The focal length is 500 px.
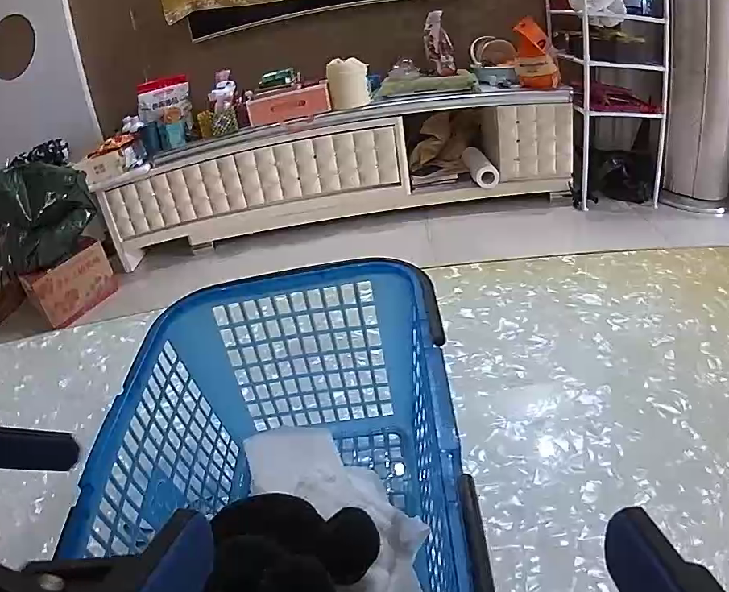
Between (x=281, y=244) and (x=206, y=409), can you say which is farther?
(x=281, y=244)

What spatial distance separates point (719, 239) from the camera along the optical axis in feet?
4.445

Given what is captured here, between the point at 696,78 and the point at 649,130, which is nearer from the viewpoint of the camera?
the point at 696,78

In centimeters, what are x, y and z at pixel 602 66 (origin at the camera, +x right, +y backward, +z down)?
(73.2, -134.0, -77.4)

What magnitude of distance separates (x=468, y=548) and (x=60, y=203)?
177.2 cm

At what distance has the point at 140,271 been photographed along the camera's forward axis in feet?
5.809

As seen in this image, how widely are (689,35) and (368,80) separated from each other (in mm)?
1128

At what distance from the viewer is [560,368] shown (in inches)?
15.24

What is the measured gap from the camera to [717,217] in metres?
1.484

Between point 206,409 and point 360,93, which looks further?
point 360,93

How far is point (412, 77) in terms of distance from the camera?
151.2 centimetres

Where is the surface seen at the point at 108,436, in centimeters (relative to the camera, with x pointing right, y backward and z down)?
(-13.4, -22.3, 6.7)

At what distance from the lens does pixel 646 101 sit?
149.6cm

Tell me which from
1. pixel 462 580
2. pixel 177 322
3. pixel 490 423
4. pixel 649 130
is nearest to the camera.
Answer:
pixel 462 580

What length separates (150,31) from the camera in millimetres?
1623

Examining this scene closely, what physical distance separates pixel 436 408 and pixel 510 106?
5.048 ft

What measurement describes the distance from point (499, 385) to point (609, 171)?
5.050 ft

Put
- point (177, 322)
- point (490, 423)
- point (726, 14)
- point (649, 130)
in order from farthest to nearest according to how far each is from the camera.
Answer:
point (649, 130) > point (726, 14) > point (490, 423) > point (177, 322)

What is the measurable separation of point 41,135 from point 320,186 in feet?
4.506

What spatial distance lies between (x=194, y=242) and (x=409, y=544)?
1702 millimetres

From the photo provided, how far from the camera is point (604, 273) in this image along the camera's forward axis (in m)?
0.497

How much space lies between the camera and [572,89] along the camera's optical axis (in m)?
1.453

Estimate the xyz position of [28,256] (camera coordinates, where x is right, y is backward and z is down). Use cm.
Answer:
(-122.2, -149.3, -19.2)
